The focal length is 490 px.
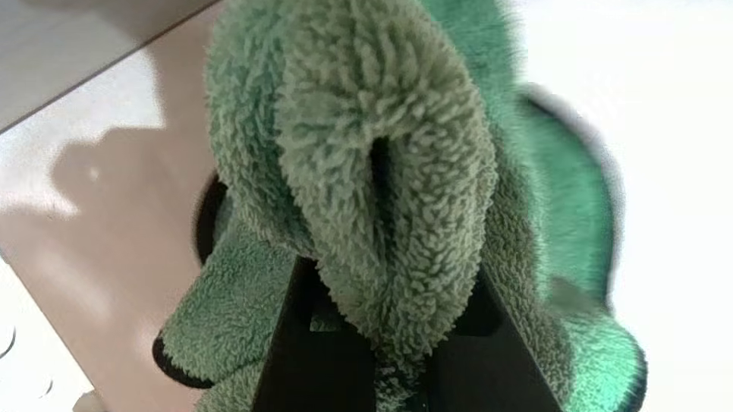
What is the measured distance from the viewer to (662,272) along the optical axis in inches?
7.70

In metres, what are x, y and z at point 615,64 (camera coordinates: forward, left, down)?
(0.181, -0.088, -0.050)

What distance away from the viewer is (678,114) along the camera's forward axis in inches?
7.31

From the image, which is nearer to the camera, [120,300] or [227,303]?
[227,303]

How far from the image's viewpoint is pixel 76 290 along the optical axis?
0.586 ft

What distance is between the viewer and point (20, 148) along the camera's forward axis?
0.169 metres

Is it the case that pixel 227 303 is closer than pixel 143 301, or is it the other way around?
pixel 227 303

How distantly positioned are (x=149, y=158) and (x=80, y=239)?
4.0cm

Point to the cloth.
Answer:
[371, 174]

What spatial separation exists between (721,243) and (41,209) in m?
0.255

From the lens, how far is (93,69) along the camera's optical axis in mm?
162

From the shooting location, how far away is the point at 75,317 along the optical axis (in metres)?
0.180

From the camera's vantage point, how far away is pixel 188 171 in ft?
0.577

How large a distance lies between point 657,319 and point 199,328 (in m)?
0.174

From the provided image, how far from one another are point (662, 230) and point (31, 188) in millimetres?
234

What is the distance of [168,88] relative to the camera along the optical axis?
0.171m

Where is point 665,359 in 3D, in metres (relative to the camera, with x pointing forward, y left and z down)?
(0.202, -0.117, 0.060)

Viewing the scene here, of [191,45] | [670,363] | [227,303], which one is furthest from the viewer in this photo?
[670,363]
